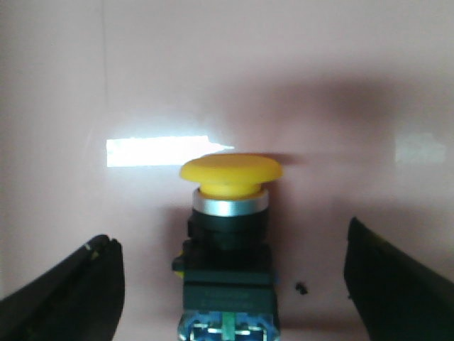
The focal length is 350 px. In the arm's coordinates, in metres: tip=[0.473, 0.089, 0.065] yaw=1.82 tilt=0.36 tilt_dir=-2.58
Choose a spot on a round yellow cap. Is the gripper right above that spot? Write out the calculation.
Round yellow cap: at (228, 177)
Going straight down, the gripper lands at: (236, 250)
Offset right in the image ≈ -0.002 m
Offset up in the image ≈ 0.026 m
Image right, in the arm's axes = (cos(yaw), sin(yaw)) = (cos(1.82), sin(1.82)) = (-0.247, 0.969)
Image up, in the arm's axes = (-sin(yaw), cos(yaw)) = (-0.969, -0.247)
Move = offset right * image right + offset up * image up = -0.002 * (-0.247, 0.969) + 0.026 * (-0.969, -0.247) = (-0.025, -0.008) m
Goal = tip + move = (0.473, 0.089) + (-0.025, -0.008) = (0.448, 0.081) m
Distance to move = sqrt((-0.025)^2 + (-0.008)^2) = 0.026 m
Lined up (within 0.02 m)? 0.026 >= 0.02, so no
